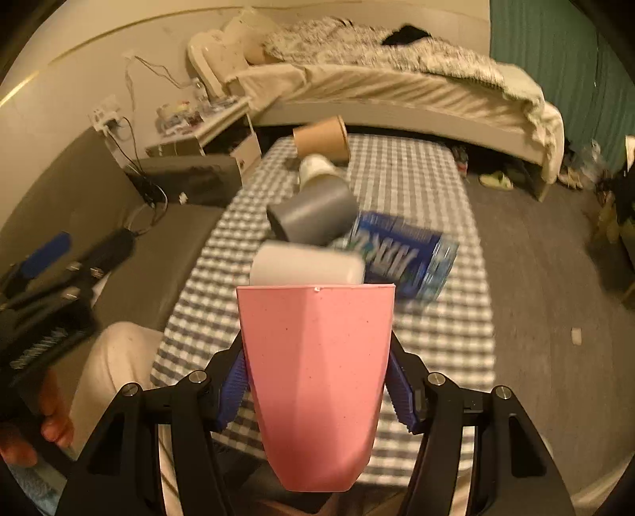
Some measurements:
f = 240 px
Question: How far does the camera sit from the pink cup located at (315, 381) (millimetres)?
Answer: It's roughly 79 millimetres from the lens.

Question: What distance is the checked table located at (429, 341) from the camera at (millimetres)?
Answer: Roughly 230 millimetres.

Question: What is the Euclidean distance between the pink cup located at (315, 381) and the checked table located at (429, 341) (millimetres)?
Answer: Just about 195 millimetres.

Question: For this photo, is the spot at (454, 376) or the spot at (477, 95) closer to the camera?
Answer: It's the spot at (454, 376).

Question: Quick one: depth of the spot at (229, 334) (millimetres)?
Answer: Approximately 259 millimetres.

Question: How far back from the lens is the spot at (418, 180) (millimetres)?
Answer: Estimated at 381 millimetres.

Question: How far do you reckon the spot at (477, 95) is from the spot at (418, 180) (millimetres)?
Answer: Close to 989 millimetres.

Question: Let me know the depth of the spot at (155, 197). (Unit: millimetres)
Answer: Its depth is about 805 millimetres.

